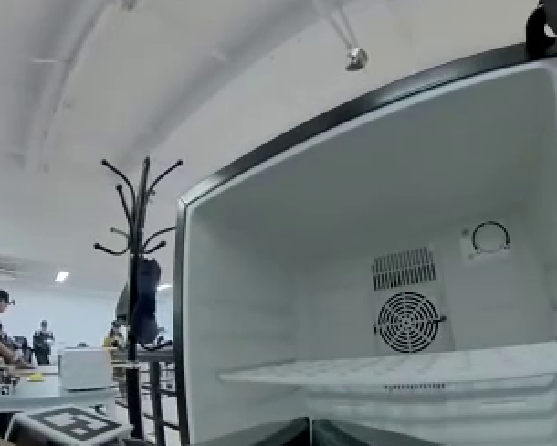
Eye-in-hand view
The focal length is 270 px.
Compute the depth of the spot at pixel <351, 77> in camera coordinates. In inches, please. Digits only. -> 106.8
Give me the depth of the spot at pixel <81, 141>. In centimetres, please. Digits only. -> 328.2
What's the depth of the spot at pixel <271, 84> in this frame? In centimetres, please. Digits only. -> 286.4
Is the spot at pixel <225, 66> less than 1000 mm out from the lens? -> No.
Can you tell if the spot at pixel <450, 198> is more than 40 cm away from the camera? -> No.
